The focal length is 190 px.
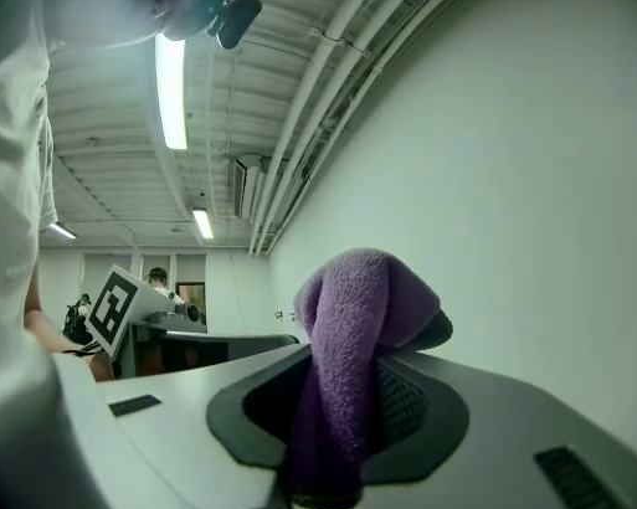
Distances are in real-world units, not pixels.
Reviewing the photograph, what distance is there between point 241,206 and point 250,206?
11.7cm

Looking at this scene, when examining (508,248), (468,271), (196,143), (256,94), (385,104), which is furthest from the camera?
(196,143)

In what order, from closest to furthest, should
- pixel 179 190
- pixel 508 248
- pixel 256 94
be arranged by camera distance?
pixel 508 248 < pixel 256 94 < pixel 179 190

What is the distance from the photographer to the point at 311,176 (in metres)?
1.765

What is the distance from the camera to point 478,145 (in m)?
0.497

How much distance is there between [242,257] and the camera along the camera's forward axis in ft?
13.891

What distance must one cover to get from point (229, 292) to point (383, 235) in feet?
12.690

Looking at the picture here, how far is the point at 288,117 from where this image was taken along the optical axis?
1.135 meters

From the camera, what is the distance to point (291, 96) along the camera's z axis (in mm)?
1282

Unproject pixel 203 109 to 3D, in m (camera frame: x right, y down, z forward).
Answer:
(-1.015, -1.225, 1.259)

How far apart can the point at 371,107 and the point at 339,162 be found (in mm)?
497

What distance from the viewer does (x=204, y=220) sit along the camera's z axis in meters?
2.562

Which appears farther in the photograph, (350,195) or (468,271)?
(350,195)

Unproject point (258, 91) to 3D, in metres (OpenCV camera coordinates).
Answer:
(-0.502, -1.294, 1.203)

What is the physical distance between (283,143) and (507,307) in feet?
5.424

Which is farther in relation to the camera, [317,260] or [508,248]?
[317,260]

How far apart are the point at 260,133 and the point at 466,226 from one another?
6.169 feet

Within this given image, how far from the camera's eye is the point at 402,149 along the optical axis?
0.854m

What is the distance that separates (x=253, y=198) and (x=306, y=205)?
0.718 metres

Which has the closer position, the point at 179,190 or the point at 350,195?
the point at 350,195

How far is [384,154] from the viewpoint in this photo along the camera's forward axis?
983mm

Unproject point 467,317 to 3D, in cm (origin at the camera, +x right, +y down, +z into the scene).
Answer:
(54.9, 23.8, 56.1)

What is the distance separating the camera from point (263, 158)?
6.221 ft
